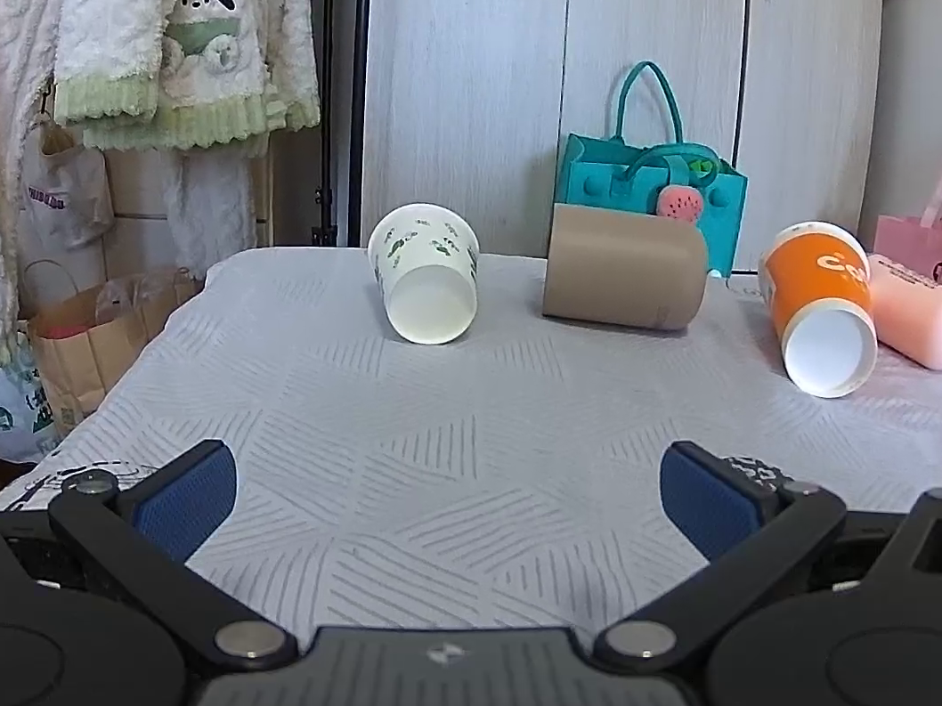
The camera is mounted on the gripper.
In the wrist camera image, does the white paper cup @ (420, 246) need to be moved right or left to be at the tall taupe metal cup @ (633, 270)?

Right.

Do you think the tall taupe metal cup @ (633, 270) is too wide for the gripper fingers if they open to 4 inches? Yes or no?

No.

in the frame, does the tall taupe metal cup @ (633, 270) sit left or right of the orange paper cup @ (816, 266)?

Left.

If the fingers spread to 5 inches, is the white paper cup @ (420, 246) too wide for them? Yes or no?

No.

